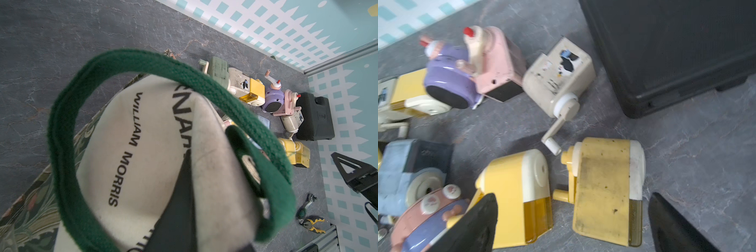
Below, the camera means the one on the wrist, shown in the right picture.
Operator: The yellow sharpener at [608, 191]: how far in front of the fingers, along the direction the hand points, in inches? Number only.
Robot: 2.0
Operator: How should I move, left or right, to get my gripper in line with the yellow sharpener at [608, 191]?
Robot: right
